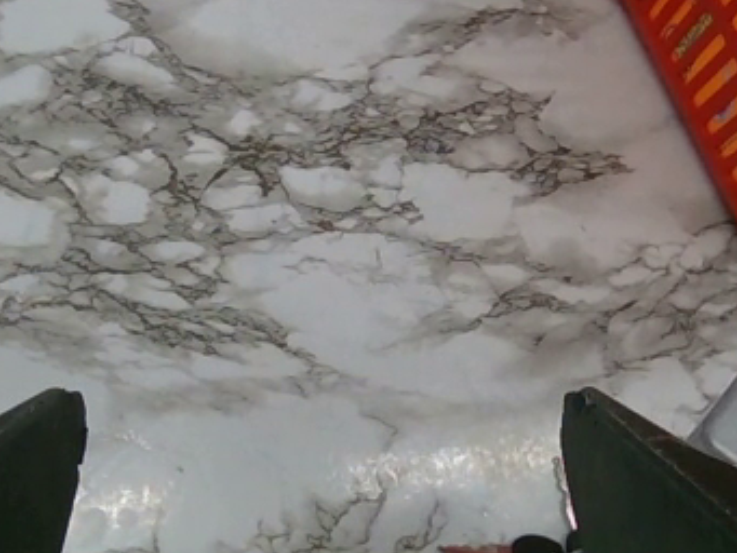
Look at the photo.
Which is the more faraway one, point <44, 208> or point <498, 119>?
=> Point <498, 119>.
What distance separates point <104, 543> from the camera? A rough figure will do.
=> 32 cm.
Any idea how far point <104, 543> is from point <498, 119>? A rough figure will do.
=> 27 cm.
